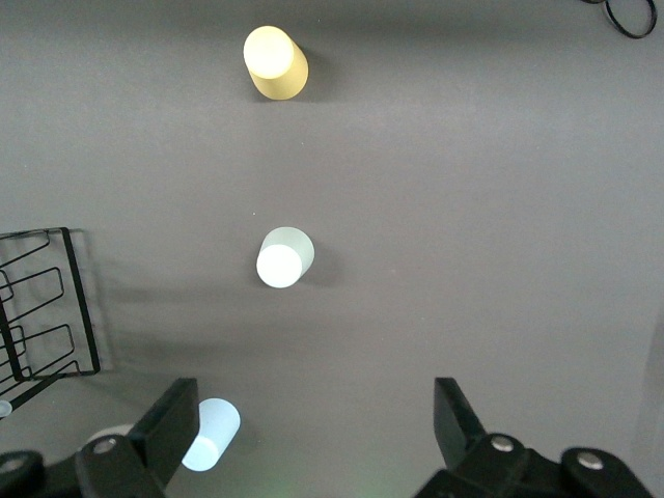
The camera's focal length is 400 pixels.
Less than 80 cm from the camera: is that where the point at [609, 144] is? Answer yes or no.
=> yes
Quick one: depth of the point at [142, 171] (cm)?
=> About 56.7 cm.
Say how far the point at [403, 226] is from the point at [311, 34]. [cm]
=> Estimated: 28.6 cm.
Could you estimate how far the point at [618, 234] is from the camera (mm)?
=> I'd say 573 mm.
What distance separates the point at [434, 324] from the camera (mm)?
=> 606 mm or so.
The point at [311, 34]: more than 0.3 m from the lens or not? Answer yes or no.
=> yes
